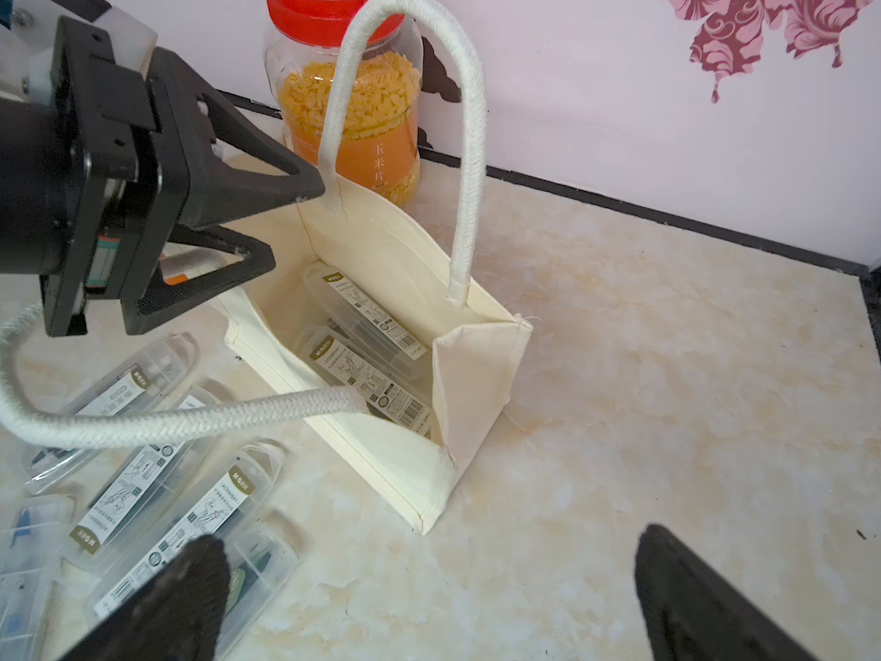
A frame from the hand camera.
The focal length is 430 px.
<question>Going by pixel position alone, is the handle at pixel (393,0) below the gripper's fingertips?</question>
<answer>No.</answer>
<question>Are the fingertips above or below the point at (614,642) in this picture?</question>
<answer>In the picture, the fingertips are above the point at (614,642).</answer>
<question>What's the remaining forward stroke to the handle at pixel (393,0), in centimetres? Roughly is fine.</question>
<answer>17 centimetres more.</answer>
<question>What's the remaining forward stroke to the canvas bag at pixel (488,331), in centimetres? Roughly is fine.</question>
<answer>17 centimetres more.</answer>
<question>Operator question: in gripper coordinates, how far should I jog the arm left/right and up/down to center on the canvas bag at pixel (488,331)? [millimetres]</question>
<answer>You'd move 31 millimetres right and 38 millimetres down.</answer>
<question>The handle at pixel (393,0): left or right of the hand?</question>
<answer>Going by the photo, left.</answer>
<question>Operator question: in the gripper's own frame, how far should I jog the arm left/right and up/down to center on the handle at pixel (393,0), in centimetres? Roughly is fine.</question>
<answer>It's 2 centimetres left and 12 centimetres up.</answer>
